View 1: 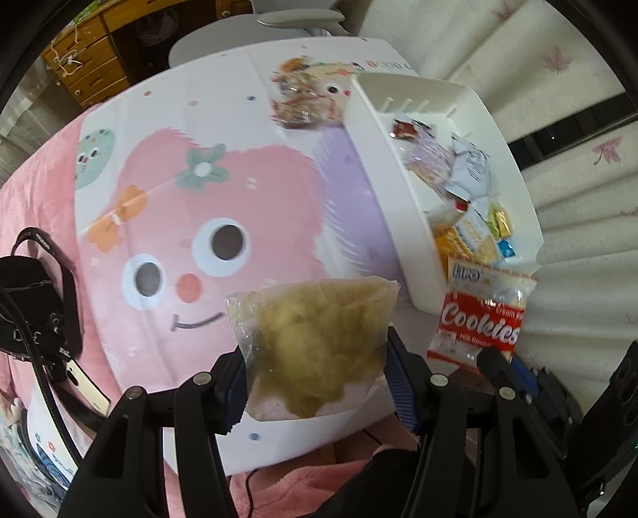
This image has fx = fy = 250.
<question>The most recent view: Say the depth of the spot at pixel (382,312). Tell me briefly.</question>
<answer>About 11.3 centimetres from the camera.</answer>
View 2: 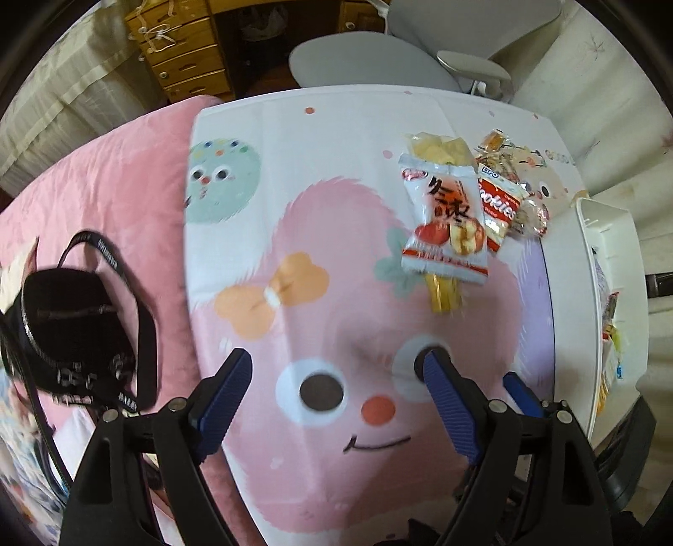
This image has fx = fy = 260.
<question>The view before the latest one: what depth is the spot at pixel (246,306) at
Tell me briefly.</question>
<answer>Around 10.3 centimetres.</answer>
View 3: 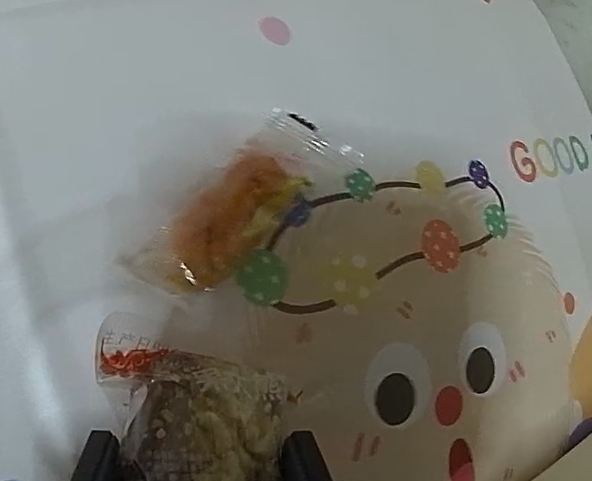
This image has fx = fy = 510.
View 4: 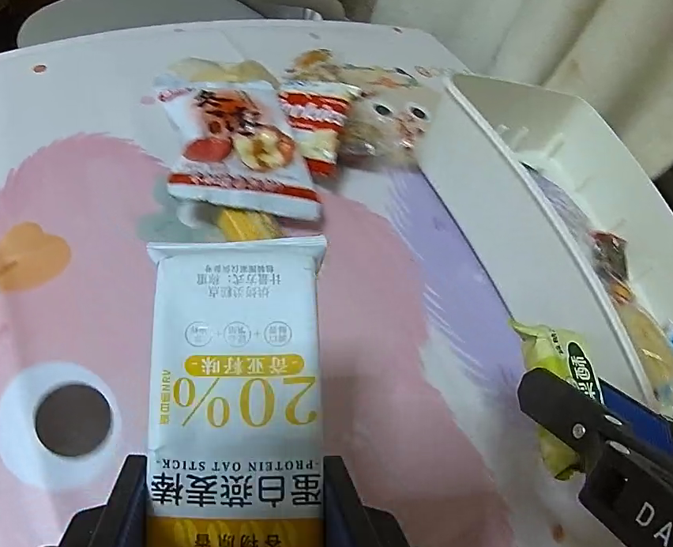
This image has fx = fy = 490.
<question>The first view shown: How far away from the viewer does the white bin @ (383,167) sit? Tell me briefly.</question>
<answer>The depth is 25.3 centimetres.</answer>
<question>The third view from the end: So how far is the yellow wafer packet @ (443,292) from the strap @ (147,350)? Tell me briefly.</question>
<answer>approx 41.0 centimetres</answer>
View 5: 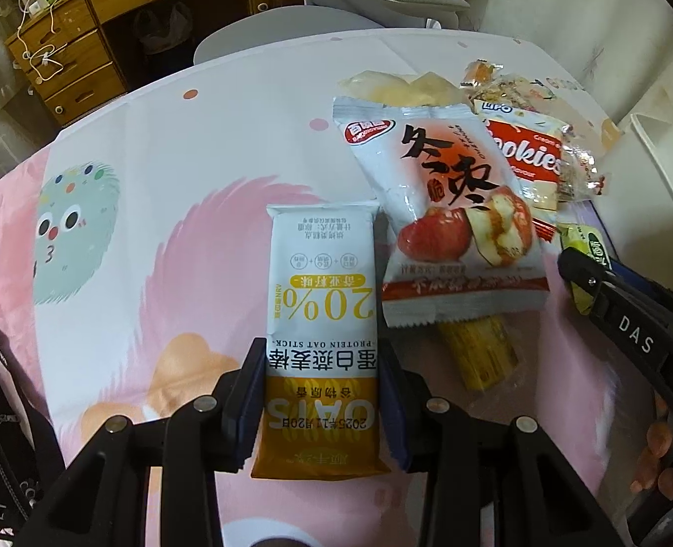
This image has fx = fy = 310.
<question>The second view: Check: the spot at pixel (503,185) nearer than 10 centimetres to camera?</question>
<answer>no</answer>
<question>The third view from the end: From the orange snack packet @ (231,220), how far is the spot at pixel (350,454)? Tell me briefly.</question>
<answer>About 8.6 centimetres.</answer>
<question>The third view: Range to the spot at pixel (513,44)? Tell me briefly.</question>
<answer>Maybe 25.9 centimetres.</answer>
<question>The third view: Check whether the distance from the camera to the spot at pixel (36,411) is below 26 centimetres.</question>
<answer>yes</answer>
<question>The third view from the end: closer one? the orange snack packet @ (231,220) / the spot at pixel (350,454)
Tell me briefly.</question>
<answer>The orange snack packet @ (231,220).</answer>
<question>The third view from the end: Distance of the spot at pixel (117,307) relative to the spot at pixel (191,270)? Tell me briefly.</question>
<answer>I'd say 2.5 centimetres.</answer>
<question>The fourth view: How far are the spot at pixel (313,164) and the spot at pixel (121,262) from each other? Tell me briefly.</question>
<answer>Roughly 14.8 centimetres in a straight line.</answer>
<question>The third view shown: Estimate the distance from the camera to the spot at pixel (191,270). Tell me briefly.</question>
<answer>It's 13.1 centimetres away.</answer>
